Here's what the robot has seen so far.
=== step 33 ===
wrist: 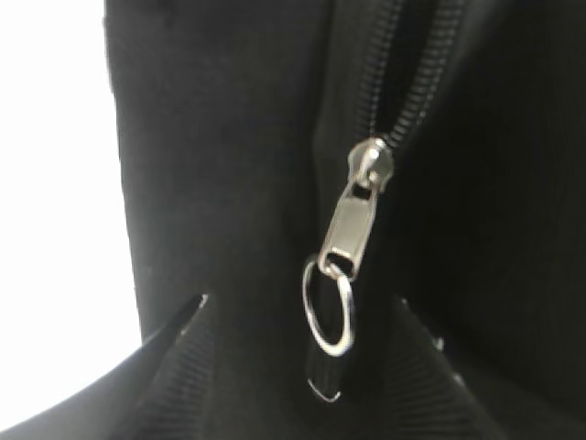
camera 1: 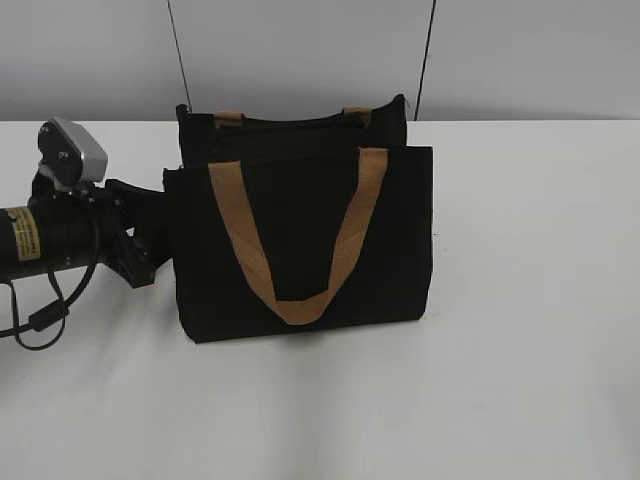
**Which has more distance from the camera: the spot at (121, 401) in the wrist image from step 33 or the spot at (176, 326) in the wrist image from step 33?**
The spot at (176, 326) in the wrist image from step 33

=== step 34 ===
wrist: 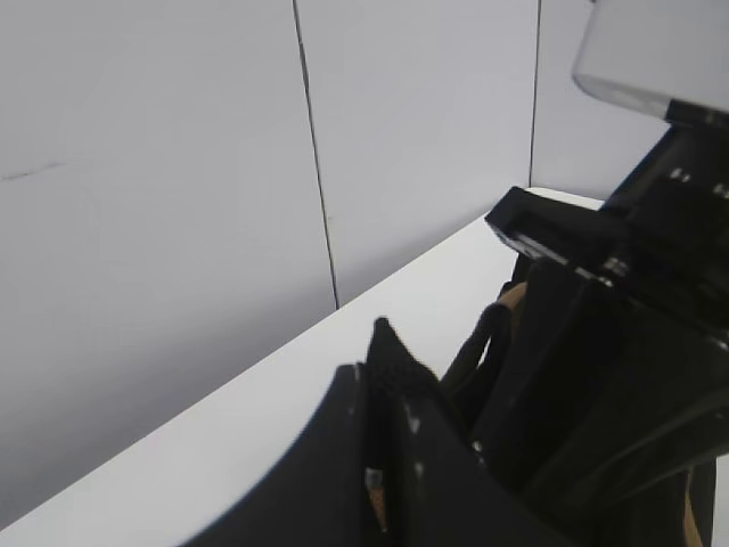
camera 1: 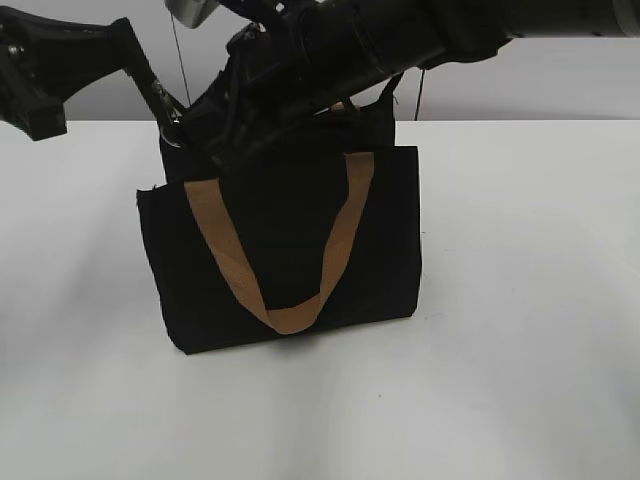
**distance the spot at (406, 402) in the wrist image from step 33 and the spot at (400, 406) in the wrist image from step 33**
Around 0.005 metres

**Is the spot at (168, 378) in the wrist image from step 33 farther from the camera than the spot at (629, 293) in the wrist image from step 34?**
No

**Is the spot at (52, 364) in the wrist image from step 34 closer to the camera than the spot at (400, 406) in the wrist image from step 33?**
No

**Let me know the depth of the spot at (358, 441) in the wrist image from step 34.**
Around 0.087 metres

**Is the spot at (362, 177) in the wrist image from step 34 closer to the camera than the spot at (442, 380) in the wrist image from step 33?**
No

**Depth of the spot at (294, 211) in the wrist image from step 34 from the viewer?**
Around 0.595 metres

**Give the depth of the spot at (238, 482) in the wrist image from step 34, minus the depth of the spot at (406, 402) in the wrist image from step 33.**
0.340 metres

